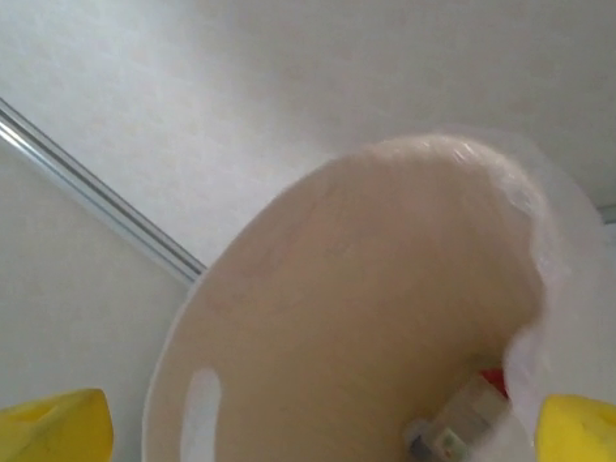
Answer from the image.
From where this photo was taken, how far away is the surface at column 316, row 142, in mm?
629 millimetres

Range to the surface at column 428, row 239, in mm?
397 millimetres

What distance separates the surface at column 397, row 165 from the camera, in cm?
34.9 centimetres

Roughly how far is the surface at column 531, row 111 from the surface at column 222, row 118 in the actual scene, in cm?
35.9 centimetres

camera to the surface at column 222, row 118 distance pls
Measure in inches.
25.3 inches

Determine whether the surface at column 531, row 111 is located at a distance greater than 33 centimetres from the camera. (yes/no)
Yes

